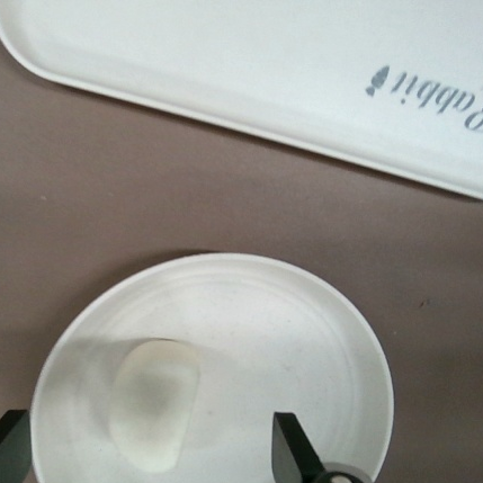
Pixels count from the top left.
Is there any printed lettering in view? Yes, there is some printed lettering in view.
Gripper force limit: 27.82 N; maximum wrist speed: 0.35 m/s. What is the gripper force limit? 27.82 N
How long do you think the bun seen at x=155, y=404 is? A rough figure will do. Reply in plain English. End to end, the bun seen at x=155, y=404 spans about 0.07 m.
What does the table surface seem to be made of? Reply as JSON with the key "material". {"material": "unclear, a smooth brown material"}
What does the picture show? A pale, rounded item sits on a round white plate on a brown surface, with part of a white tray above and dark gripper fingers at the bottom edge.
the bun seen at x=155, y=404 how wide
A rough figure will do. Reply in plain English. In reality, the bun seen at x=155, y=404 is 0.05 m wide.
